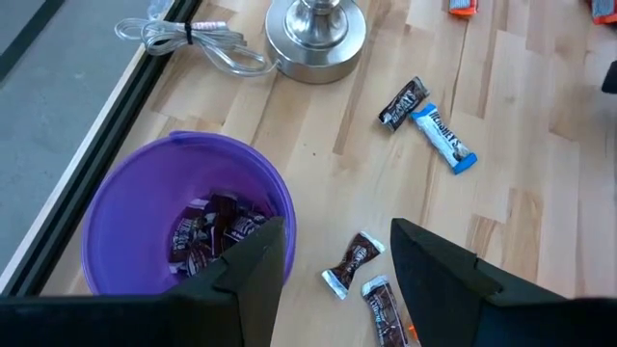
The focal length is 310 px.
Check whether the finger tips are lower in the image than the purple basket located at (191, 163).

Yes.

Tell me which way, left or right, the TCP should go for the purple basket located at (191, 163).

Easy: left.

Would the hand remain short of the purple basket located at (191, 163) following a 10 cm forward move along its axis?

yes

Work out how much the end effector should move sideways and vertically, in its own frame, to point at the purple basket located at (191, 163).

Shift 11.6 cm to the left and 2.7 cm down.

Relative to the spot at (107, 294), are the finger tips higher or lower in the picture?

In the picture, the finger tips appear higher than the spot at (107, 294).

